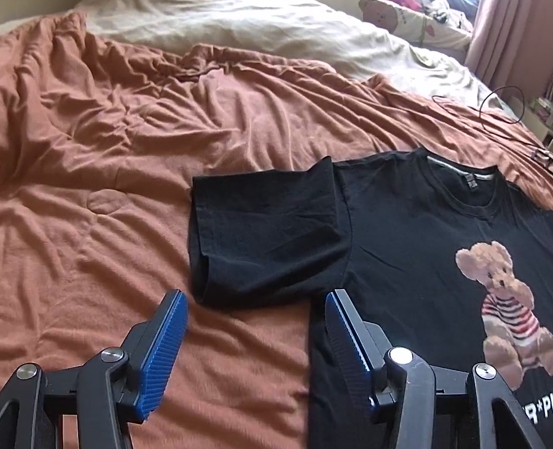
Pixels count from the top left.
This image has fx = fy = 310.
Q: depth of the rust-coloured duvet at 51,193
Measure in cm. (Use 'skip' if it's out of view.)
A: 33.9 centimetres
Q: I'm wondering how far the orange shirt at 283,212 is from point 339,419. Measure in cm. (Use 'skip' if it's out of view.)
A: skip
